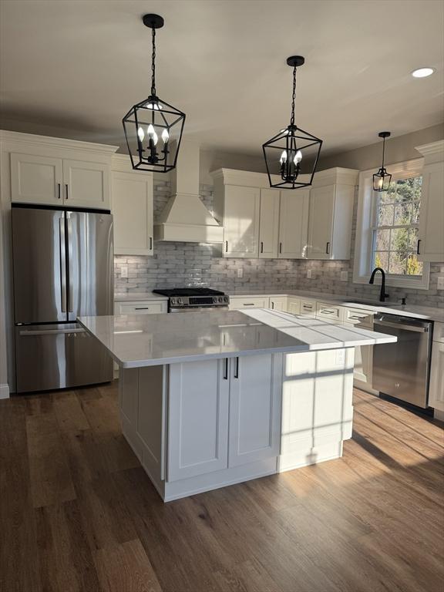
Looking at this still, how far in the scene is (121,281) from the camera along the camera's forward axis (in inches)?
203

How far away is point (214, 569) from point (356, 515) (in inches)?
34.8

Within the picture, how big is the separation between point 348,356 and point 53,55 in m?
2.93

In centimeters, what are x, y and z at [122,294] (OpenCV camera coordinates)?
(-120, -2, 512)

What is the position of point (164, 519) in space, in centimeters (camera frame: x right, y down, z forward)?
(-31, 120, 227)

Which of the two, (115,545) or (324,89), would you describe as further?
(324,89)

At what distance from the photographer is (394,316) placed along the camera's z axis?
4.06m

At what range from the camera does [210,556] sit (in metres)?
2.00

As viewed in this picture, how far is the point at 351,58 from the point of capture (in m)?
2.91

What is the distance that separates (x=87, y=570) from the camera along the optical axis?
6.23ft

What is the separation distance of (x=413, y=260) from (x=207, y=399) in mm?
3298

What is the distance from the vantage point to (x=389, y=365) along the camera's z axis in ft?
13.5

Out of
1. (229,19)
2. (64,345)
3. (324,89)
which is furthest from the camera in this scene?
(64,345)

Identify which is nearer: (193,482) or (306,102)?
(193,482)

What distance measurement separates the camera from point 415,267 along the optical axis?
15.2ft

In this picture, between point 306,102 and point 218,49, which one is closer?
point 218,49

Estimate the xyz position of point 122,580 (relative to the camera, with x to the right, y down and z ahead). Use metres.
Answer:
(-0.43, 1.23, 1.83)

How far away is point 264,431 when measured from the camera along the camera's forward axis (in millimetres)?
2641

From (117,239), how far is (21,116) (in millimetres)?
1534

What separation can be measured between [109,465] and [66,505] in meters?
0.45

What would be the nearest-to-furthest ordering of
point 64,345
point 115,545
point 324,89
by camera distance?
point 115,545, point 324,89, point 64,345

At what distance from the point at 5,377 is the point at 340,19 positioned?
4.01 metres

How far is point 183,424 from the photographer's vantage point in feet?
7.73
